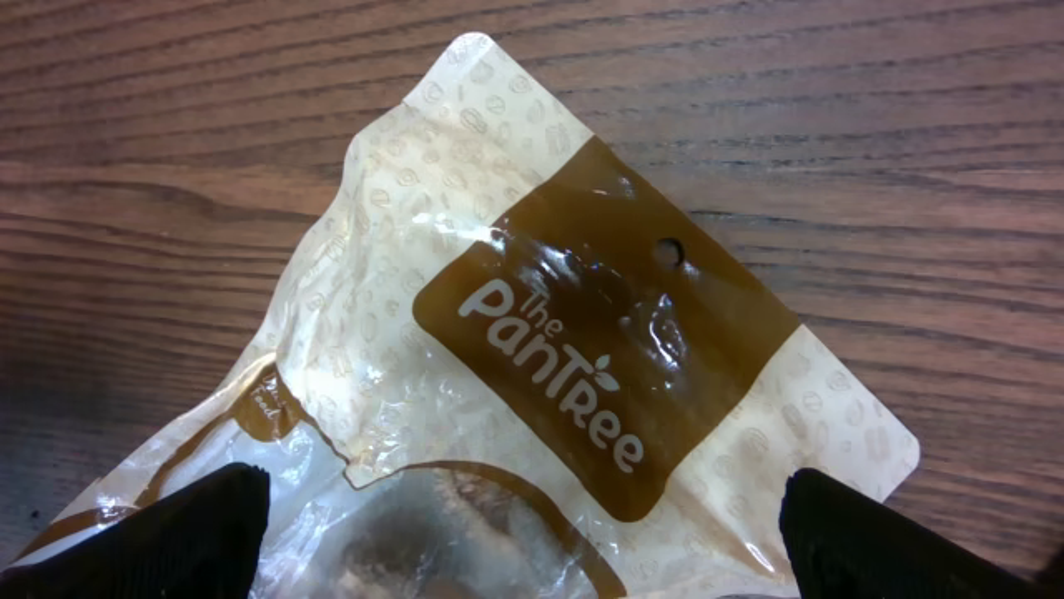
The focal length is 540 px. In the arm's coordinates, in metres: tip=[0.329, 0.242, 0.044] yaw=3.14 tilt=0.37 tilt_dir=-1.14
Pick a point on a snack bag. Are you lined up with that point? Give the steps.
Snack bag: at (529, 398)
Going straight down, the gripper lands at: (554, 418)
Error right in the image ≈ -0.007 m
Error up in the image ≈ 0.005 m
Image right, in the arm's axes = (cos(yaw), sin(yaw)) = (cos(3.14), sin(3.14)) = (-1.000, 0.002)
Image up, in the arm's axes = (-sin(yaw), cos(yaw)) = (-0.002, -1.000)
Move = error right · image right + error up · image up = -0.007 · (-1.000, 0.002) + 0.005 · (-0.002, -1.000) = (0.007, -0.005) m
New position = tip + move = (0.329, 0.242) + (0.007, -0.005) = (0.336, 0.237) m
Length of the move = √(0.007² + (-0.005)²) = 0.009 m
Lined up (within 0.02 m)? 0.009 < 0.02, so yes
